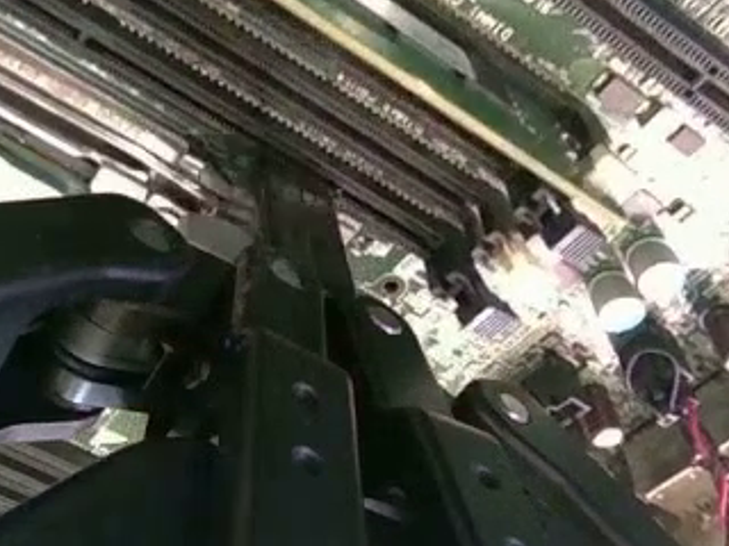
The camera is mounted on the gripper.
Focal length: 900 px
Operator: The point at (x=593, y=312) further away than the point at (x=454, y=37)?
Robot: yes
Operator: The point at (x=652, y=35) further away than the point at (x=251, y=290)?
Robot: yes
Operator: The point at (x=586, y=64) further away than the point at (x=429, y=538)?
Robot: yes
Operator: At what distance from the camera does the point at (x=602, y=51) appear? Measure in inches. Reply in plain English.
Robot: It's 5.9 inches away.
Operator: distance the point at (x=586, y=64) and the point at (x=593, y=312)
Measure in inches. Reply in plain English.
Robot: They're about 2.2 inches apart.
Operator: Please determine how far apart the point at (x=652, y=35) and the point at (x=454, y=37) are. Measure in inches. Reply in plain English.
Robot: ~1.1 inches
